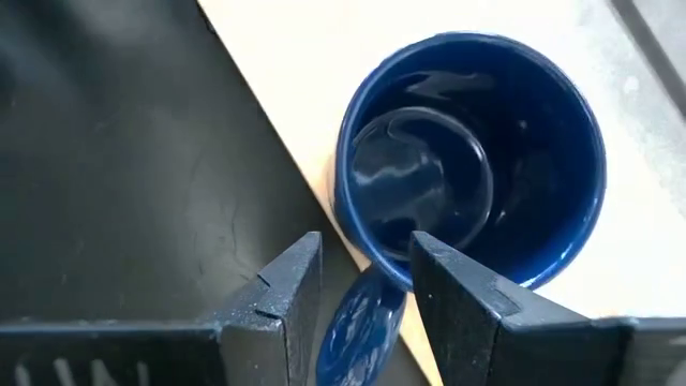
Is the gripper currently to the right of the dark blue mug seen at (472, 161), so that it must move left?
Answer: no
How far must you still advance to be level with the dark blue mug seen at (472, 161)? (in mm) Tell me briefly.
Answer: 98 millimeters more.
